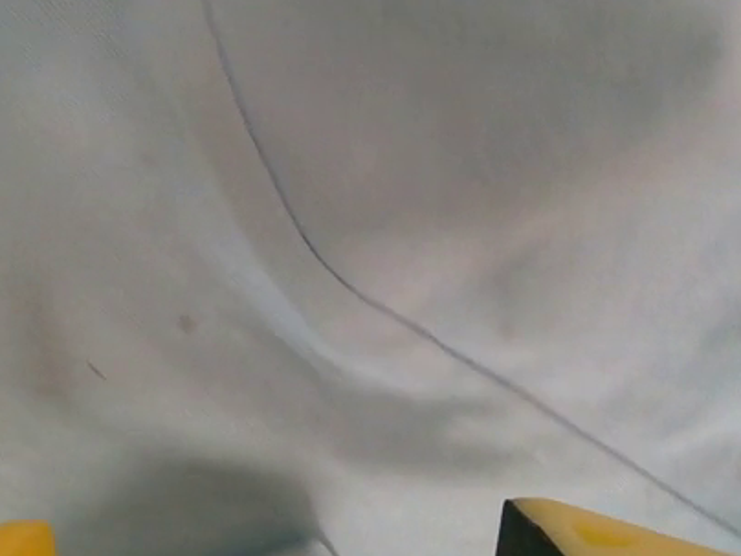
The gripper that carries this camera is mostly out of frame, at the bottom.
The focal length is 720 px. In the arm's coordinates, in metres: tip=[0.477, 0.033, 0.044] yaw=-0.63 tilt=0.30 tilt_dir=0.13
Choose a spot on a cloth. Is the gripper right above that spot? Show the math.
Cloth: at (211, 200)
Spot straight below the gripper: (241, 443)
Error right in the image ≈ -0.004 m
Error up in the image ≈ 0.041 m
Image right, in the arm's axes = (cos(yaw), sin(yaw)) = (cos(-0.63), sin(-0.63)) = (0.808, -0.589)
Image up, in the arm's axes = (-sin(yaw), cos(yaw)) = (0.589, 0.808)
Move = error right × image right + error up × image up = -0.004 × (0.808, -0.589) + 0.041 × (0.589, 0.808) = (0.021, 0.035) m
Goal = tip + move = (0.477, 0.033) + (0.021, 0.035) = (0.498, 0.068) m
Length of the move = √(0.021² + 0.035²) = 0.041 m
Lined up (within 0.02 m)? 0.041 ≥ 0.02, so no
